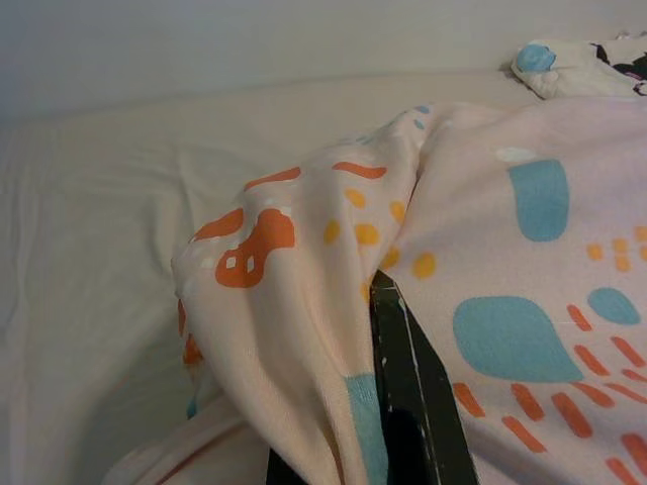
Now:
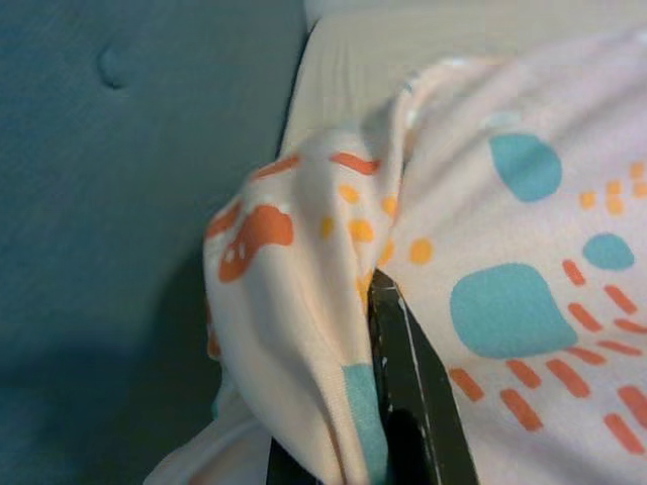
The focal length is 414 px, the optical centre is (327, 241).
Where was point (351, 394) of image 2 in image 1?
moved
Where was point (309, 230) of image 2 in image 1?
moved
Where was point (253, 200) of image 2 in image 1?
moved
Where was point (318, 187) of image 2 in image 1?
moved
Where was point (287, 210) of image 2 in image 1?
moved
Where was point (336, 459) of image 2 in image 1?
moved
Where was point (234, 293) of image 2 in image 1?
moved
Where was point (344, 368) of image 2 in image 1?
moved
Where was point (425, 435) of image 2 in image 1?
on the gripper
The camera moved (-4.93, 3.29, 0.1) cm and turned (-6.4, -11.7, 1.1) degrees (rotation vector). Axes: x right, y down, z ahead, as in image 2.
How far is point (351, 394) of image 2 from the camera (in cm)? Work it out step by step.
Same point in image 1: it moved, so can't triangulate
Depth by eye ≈ 6.8 cm
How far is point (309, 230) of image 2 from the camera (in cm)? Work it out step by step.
Same point in image 1: it moved, so can't triangulate
Depth by eye ≈ 9.4 cm
